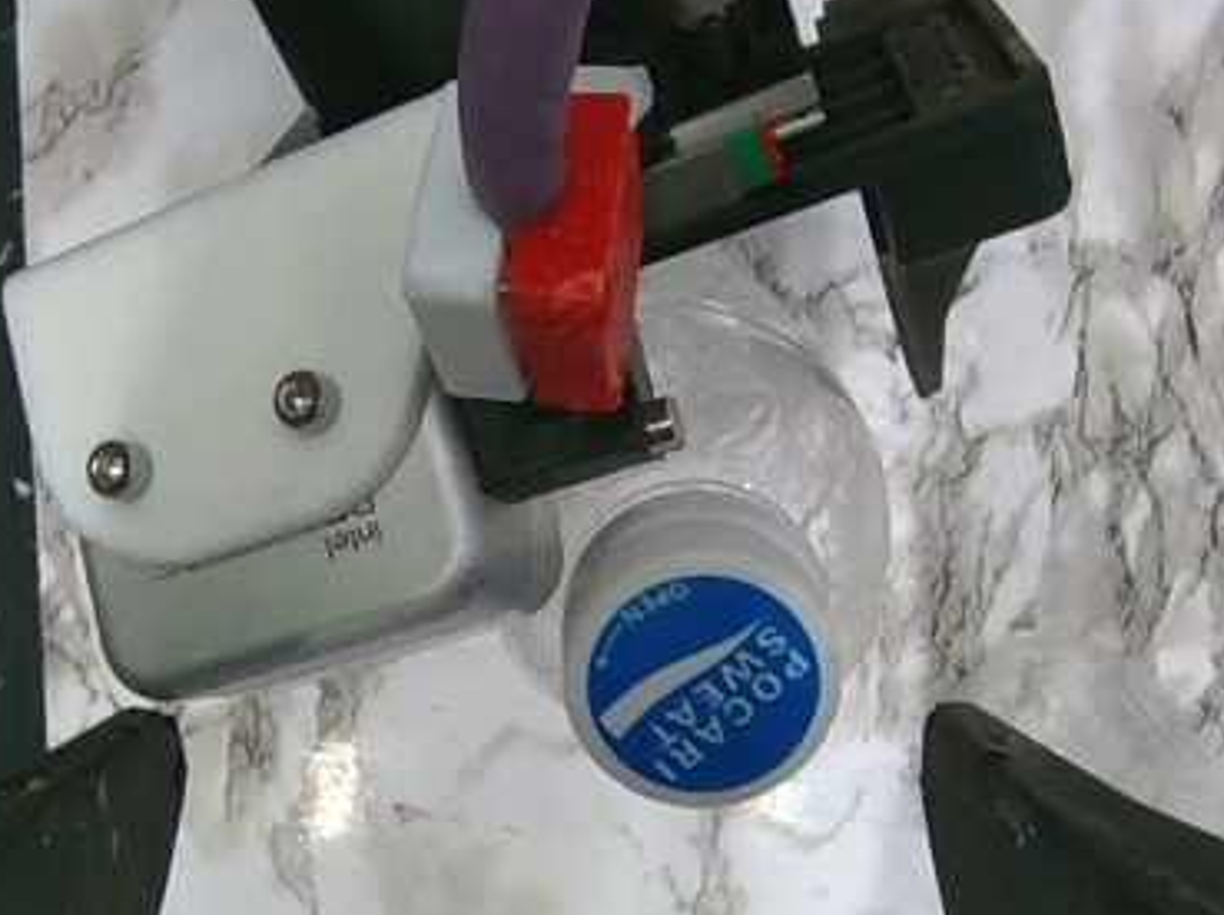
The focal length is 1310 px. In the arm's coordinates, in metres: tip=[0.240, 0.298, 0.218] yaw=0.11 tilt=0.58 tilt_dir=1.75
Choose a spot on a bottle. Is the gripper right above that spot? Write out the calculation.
Bottle: pixel (704, 624)
Going straight down, the gripper lands at: (611, 417)
Gap right in the image ≈ 0.017 m
Gap up in the image ≈ 0.018 m, after correcting for the viewing angle (in raw pixels, the point is below the landing spot)
Image right, in the arm's axes = (cos(yaw), sin(yaw)) = (cos(0.11), sin(0.11)) = (0.994, 0.110)
Image up, in the arm's axes = (-sin(yaw), cos(yaw)) = (-0.110, 0.994)
Move = gap right * image right + gap up * image up = 0.017 * (0.994, 0.110) + 0.018 * (-0.110, 0.994) = (0.015, 0.020) m
Goal = tip + move = (0.240, 0.298) + (0.015, 0.020) = (0.255, 0.318) m
Distance to move = sqrt(0.015^2 + 0.020^2) = 0.025 m
Lined up (within 0.02 m)? 0.025 >= 0.02, so no
